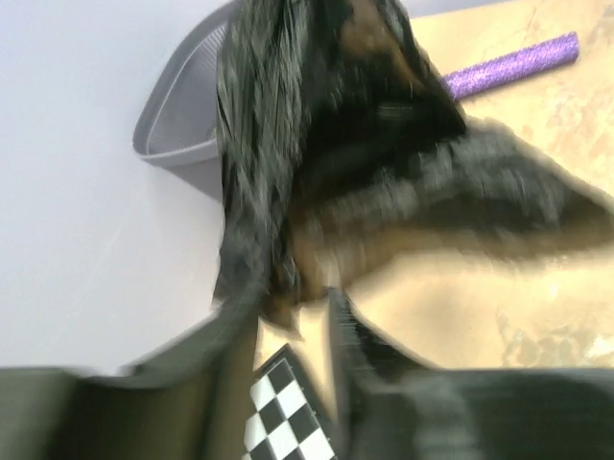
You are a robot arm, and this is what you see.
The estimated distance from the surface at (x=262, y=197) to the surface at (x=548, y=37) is 62.8 centimeters.
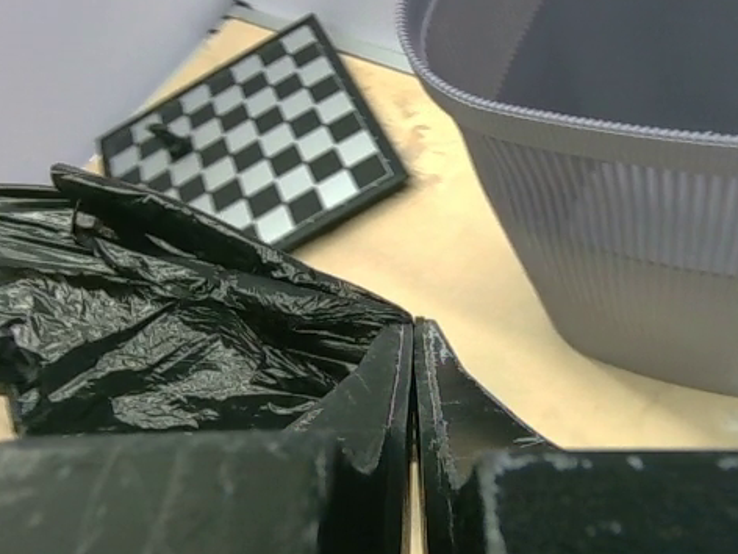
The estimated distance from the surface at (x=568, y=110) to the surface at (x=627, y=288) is 17.0 centimeters.
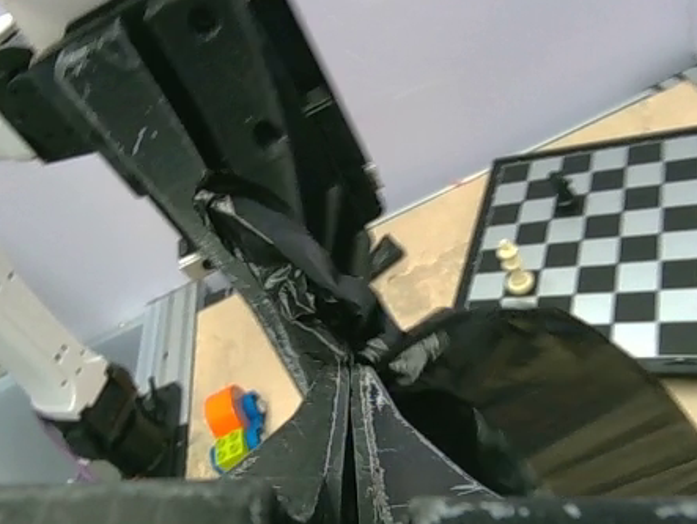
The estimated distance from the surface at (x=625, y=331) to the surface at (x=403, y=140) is 40.9 centimeters.
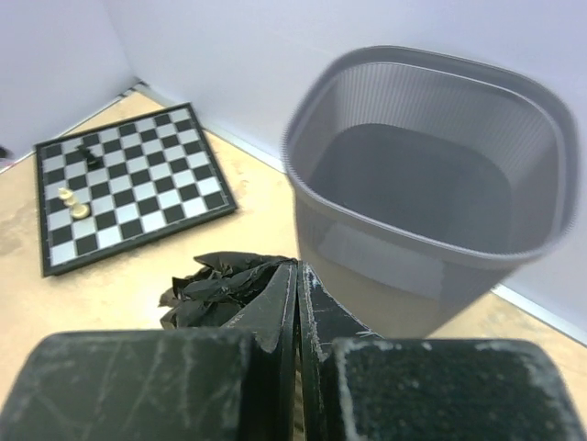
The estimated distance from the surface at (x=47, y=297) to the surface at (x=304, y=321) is 60.9 centimeters.
